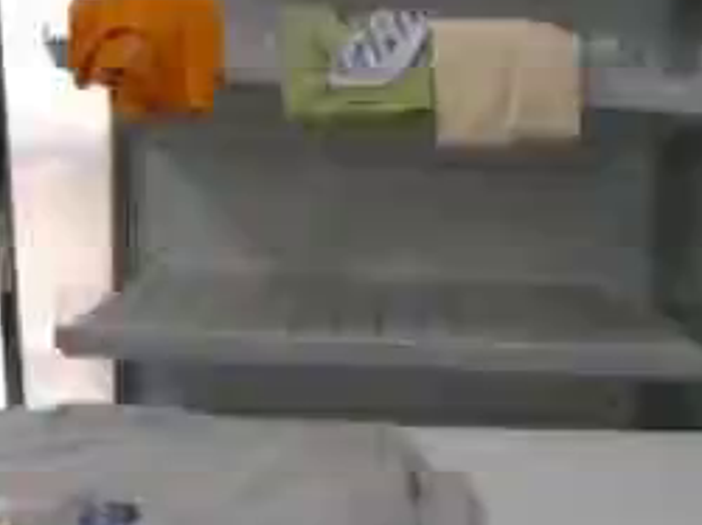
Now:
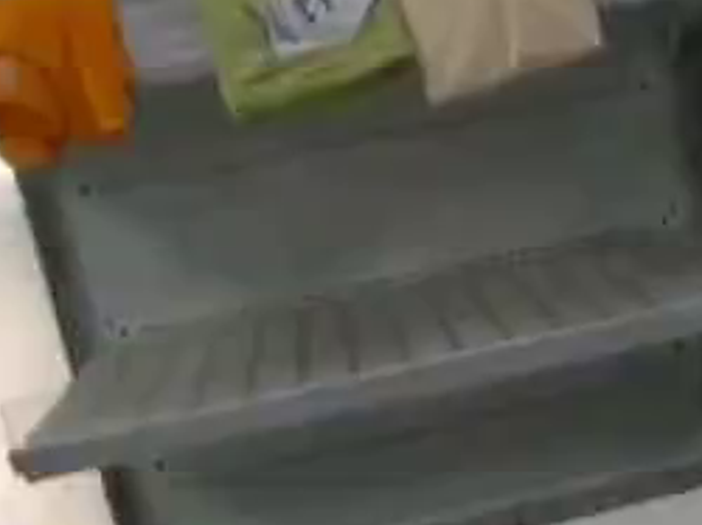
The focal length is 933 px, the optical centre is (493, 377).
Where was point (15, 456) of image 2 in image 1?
[59, 330]
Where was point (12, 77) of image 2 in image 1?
[134, 51]
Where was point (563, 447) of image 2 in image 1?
hidden
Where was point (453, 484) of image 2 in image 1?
hidden
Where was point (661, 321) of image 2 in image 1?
[578, 356]
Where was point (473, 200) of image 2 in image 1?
[470, 232]
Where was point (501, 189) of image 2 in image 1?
[495, 229]
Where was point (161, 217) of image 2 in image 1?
[217, 183]
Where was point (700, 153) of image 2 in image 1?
[664, 240]
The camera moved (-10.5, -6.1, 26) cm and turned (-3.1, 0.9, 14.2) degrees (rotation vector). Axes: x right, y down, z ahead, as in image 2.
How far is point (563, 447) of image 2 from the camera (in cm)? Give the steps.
Same point in image 1: hidden, so can't triangulate
Estimated depth ≈ 143.2 cm
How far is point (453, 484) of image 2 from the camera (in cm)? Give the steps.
Same point in image 1: hidden, so can't triangulate
Estimated depth ≈ 142.0 cm
